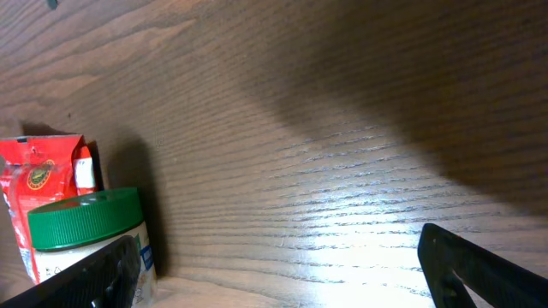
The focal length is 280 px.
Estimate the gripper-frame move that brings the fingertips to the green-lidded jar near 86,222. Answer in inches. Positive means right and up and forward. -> [-4.5, -1.5, 2.5]
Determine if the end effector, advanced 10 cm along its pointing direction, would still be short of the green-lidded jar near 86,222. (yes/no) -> No.
